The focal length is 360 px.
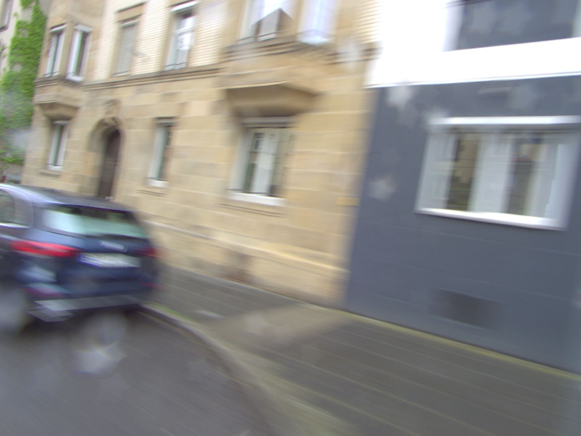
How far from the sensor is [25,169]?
19.0 m

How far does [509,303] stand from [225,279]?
5711 mm

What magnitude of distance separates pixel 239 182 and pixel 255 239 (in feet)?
5.36

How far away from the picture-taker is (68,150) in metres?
13.8

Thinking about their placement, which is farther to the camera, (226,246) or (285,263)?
(226,246)

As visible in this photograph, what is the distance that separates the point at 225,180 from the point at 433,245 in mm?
5122

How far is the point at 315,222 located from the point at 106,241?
12.8 feet

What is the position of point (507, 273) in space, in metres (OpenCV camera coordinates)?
(3.16, 0.77, 5.03)

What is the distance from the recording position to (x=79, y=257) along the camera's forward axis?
13.3ft

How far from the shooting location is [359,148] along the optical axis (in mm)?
6734

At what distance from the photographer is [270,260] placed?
757 cm

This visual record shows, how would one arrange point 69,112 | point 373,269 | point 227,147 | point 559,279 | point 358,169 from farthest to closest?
point 69,112
point 227,147
point 358,169
point 373,269
point 559,279

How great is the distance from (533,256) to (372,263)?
247 cm

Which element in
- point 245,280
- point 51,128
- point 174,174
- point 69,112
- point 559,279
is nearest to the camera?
point 559,279

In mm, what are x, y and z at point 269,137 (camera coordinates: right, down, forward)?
(-474, -1817, 8485)

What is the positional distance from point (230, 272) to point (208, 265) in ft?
2.21

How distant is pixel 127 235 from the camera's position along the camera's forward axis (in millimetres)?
4386

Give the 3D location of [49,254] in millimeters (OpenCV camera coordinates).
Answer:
(-2423, 356, 3771)

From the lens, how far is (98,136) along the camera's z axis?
1288cm

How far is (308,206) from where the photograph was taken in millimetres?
7281

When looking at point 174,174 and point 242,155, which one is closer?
point 242,155

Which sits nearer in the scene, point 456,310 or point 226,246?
point 456,310

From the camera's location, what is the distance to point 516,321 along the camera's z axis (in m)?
4.90
